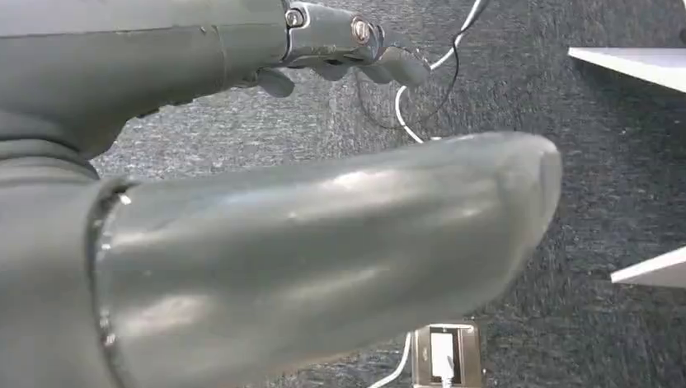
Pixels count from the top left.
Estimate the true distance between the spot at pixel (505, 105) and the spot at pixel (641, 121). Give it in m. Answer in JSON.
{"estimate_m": 0.268}

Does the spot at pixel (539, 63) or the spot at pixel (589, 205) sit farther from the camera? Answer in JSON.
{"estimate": "spot at pixel (539, 63)"}

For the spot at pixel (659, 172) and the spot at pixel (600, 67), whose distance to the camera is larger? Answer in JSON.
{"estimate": "spot at pixel (600, 67)"}

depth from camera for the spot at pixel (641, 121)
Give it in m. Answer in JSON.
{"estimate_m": 0.734}

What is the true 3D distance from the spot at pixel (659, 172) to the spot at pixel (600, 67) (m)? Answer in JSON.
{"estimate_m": 0.268}

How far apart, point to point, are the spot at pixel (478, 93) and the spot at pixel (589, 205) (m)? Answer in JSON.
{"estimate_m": 0.324}

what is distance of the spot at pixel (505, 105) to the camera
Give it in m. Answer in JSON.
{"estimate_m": 0.784}

